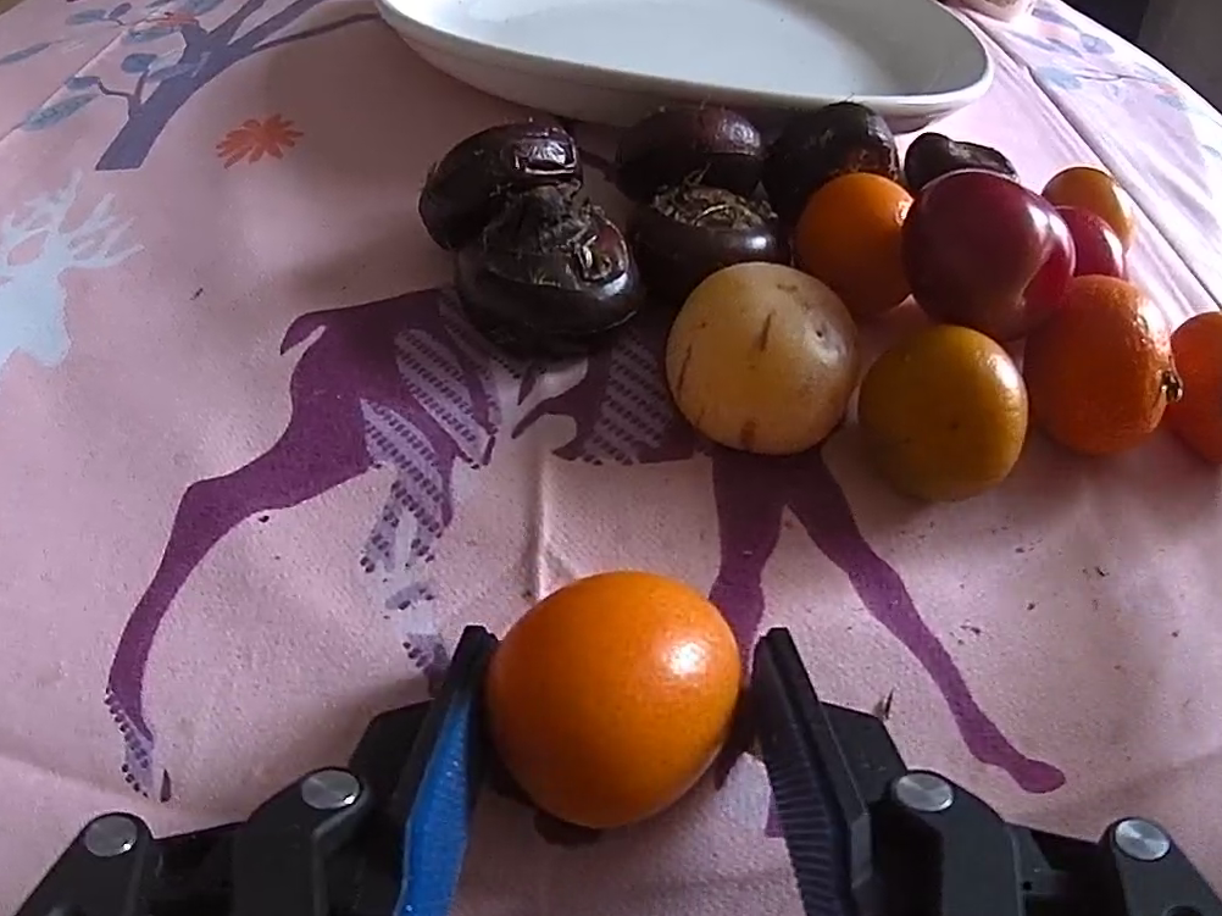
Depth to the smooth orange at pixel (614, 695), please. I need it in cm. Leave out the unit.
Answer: 9.4
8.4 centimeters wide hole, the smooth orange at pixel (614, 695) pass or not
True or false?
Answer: True
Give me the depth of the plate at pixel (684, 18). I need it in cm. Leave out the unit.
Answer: 30.0
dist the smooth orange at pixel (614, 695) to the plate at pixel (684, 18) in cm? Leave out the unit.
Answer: 31.3
